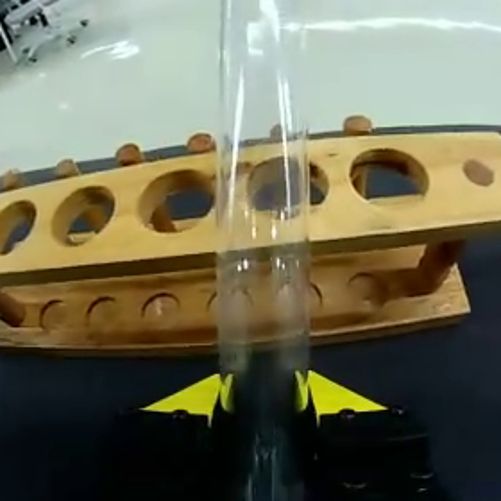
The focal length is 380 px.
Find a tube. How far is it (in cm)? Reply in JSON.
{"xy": [265, 170], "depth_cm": 8.8}
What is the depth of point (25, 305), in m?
0.165
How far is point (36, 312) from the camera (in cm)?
16.4
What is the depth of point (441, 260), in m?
0.135
